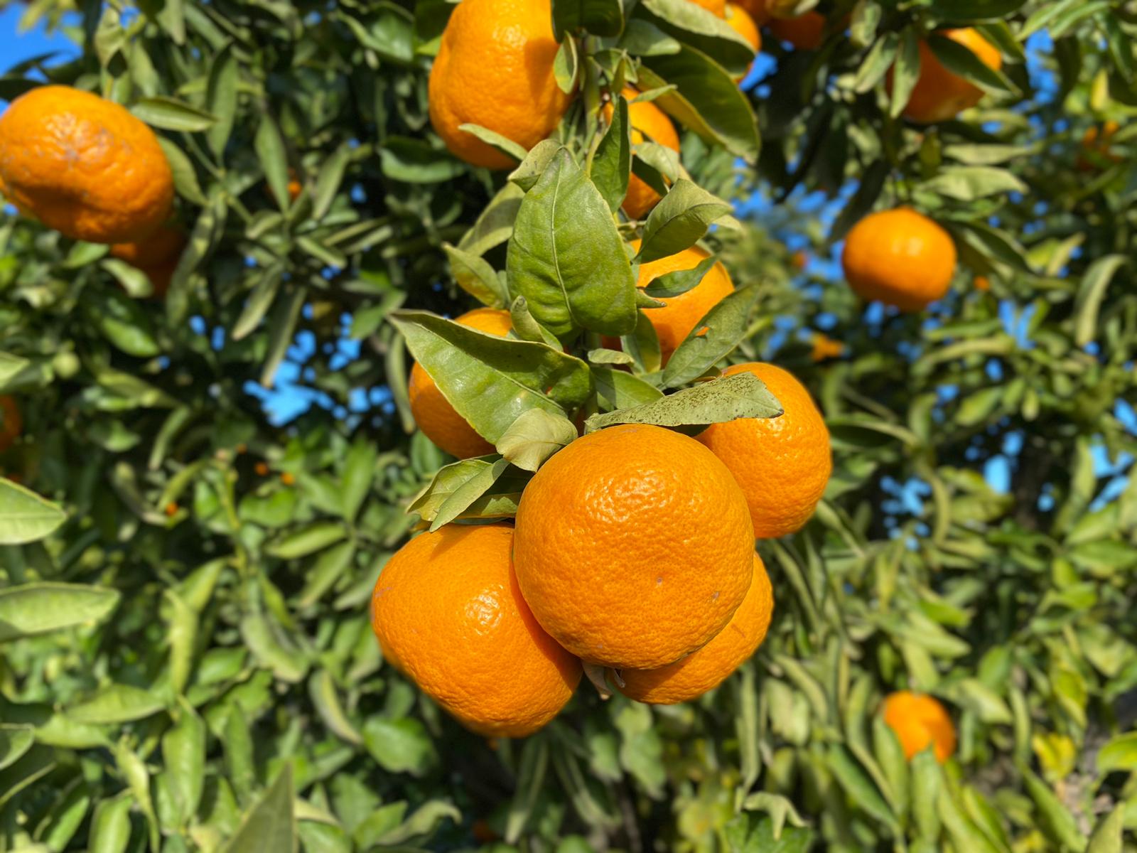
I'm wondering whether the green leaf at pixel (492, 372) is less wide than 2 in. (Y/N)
Y
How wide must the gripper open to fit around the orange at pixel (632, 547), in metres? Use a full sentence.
A grasp on the orange at pixel (632, 547) requires a jaw opening of about 0.067 m.
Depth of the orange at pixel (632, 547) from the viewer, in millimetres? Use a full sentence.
In camera coordinates, the orange at pixel (632, 547) has a depth of 287 mm.
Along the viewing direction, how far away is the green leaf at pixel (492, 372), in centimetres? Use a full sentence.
Seen from the camera, the green leaf at pixel (492, 372) lies at a depth of 32.4 cm.
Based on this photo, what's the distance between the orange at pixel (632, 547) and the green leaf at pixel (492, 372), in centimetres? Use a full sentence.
The distance from the orange at pixel (632, 547) to the green leaf at pixel (492, 372) is 7.5 cm.
